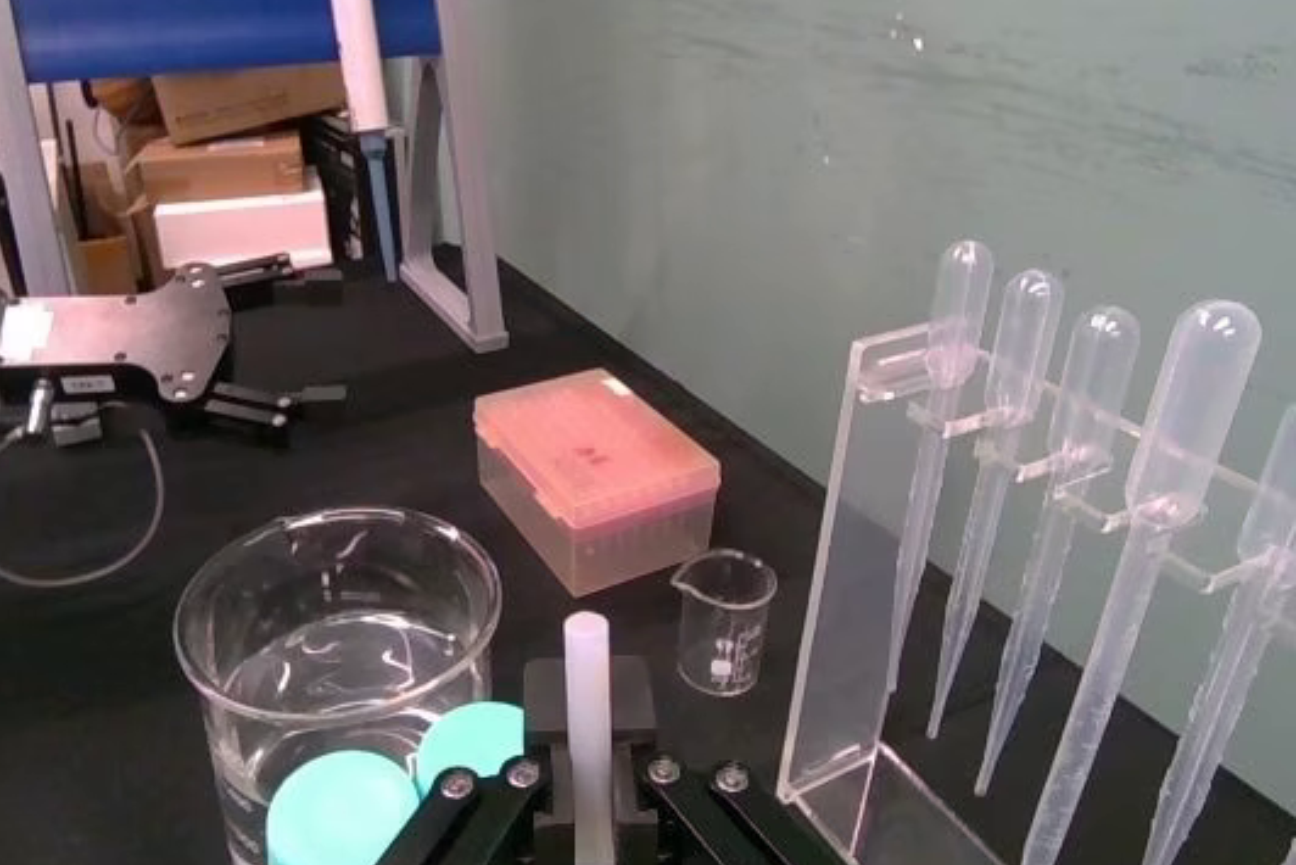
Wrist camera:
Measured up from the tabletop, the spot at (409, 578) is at 9.7 centimeters.
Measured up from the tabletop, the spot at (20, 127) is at 18.9 centimeters.
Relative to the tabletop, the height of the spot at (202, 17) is 23.8 centimeters.
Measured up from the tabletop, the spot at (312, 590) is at 9.3 centimeters.
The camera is 31.1 centimeters above the tabletop.
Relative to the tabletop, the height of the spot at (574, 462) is 5.3 centimeters.
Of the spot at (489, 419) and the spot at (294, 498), the spot at (489, 419) is higher.
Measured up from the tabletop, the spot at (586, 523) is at 4.4 centimeters.
